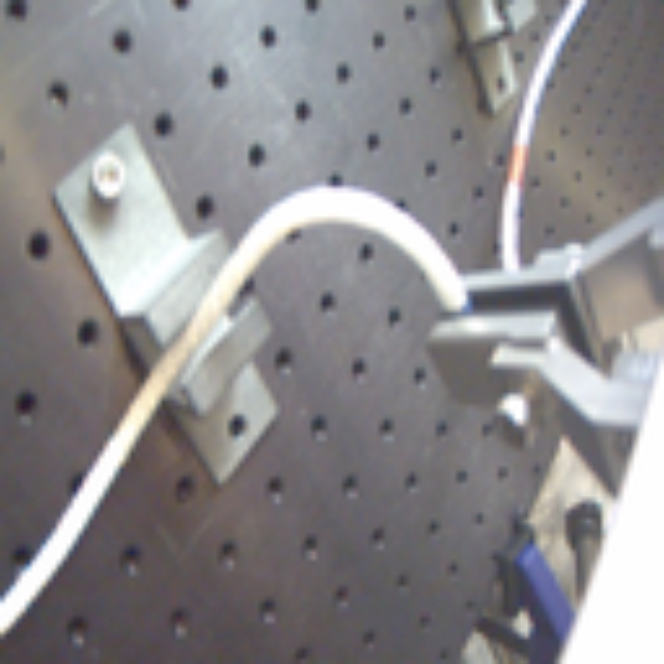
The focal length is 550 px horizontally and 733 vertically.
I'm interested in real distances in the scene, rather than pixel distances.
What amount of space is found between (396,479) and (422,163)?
10.4 cm

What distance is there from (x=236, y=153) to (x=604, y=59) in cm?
31.8

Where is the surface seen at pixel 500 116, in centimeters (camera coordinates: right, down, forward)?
(8.7, -8.7, 27.2)

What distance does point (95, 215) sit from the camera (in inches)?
5.85

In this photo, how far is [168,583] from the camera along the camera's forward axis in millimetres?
166

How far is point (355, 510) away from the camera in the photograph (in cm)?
21.4

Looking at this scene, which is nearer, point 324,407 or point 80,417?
point 80,417

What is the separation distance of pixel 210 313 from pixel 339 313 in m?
0.08

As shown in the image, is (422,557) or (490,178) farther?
(490,178)

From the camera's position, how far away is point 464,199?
25.3 cm

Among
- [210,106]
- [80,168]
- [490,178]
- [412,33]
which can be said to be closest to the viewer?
[80,168]

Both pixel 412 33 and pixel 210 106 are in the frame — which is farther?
pixel 412 33

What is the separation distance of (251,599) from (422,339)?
11.0cm

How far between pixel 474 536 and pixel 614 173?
0.24 m

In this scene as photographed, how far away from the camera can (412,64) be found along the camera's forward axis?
23.1 centimetres

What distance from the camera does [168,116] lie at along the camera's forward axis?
0.17m

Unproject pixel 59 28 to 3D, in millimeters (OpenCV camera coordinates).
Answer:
(-84, -70, 141)

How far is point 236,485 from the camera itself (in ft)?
0.60

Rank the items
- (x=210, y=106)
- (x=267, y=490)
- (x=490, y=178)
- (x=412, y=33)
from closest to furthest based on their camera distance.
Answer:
(x=210, y=106), (x=267, y=490), (x=412, y=33), (x=490, y=178)

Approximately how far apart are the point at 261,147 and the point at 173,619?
12.8cm

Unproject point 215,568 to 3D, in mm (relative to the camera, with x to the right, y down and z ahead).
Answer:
(-41, 60, 177)

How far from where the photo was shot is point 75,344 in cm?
14.8

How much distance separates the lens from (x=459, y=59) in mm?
251
